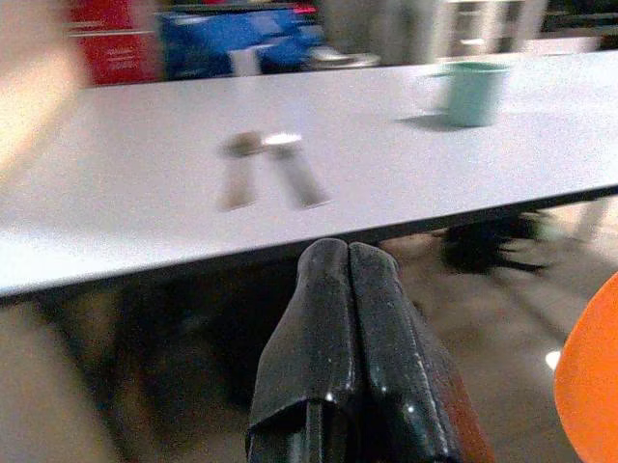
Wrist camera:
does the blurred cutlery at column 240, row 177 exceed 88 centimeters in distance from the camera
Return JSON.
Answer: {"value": false}
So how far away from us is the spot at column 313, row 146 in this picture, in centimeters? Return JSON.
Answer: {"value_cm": 50.0}
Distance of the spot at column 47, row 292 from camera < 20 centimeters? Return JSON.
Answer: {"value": false}
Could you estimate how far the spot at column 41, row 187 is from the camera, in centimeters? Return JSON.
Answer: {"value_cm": 40.6}
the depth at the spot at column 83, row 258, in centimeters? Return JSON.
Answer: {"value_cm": 30.6}
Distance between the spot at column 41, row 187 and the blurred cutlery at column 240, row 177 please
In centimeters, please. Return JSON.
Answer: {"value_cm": 20.7}
